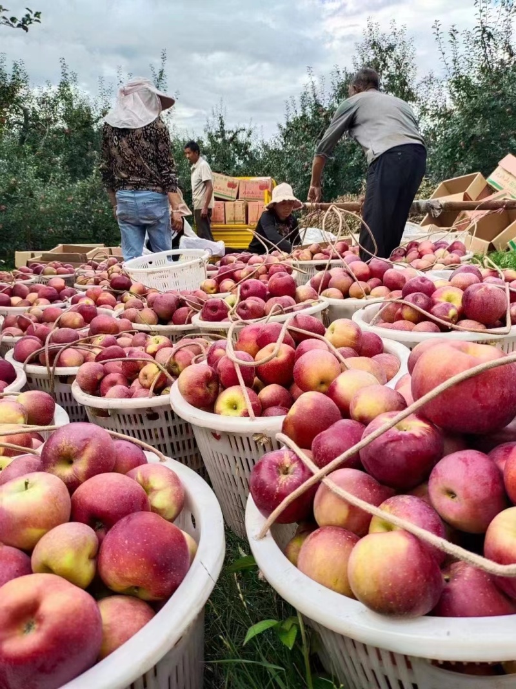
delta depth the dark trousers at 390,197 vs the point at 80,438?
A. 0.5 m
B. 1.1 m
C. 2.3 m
C. 2.3 m
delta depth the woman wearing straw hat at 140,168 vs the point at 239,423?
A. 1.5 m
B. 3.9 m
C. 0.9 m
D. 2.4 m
D. 2.4 m
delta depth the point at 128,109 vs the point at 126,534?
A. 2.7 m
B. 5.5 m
A. 2.7 m
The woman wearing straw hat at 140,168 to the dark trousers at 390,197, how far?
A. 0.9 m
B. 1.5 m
B. 1.5 m
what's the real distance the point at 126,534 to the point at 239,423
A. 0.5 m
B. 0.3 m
A. 0.5 m
